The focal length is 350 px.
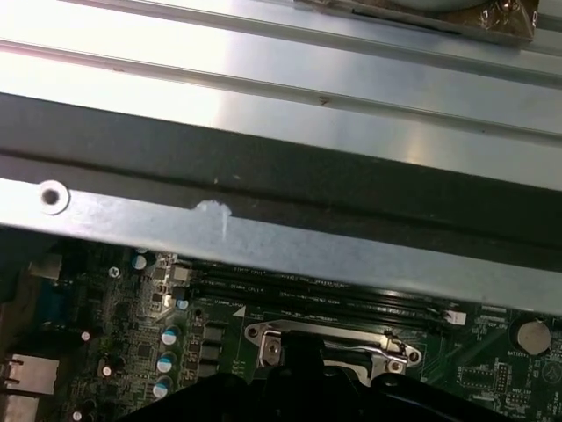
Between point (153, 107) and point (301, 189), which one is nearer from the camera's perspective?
point (301, 189)

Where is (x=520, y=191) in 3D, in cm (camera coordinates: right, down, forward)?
(3.6, -0.4, 5.2)

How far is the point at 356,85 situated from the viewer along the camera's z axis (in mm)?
232

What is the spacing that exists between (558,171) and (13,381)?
342mm

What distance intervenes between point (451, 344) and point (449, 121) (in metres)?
0.144

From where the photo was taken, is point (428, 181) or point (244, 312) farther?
point (244, 312)

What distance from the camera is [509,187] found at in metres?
0.052

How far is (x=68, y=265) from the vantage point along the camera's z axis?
0.183 metres

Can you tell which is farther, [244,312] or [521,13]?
[521,13]

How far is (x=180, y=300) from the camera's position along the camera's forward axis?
0.599ft

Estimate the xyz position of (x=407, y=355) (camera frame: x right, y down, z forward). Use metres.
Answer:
(0.074, 0.081, 0.201)

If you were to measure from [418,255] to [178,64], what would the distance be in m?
0.222

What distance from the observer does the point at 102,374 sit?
192mm

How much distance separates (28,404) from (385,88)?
10.63 inches

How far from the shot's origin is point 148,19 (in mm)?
223

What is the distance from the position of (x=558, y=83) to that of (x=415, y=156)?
0.367 ft

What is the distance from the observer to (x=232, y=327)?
199mm

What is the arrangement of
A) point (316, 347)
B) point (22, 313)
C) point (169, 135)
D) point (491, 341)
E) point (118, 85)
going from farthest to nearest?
point (118, 85), point (491, 341), point (22, 313), point (316, 347), point (169, 135)

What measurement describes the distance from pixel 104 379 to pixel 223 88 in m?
0.191

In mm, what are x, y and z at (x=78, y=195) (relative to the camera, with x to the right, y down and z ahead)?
(-29, -3, 50)

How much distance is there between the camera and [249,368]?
0.652ft

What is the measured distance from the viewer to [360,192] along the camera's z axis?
0.051 m

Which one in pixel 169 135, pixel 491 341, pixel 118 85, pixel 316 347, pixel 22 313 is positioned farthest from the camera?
pixel 118 85
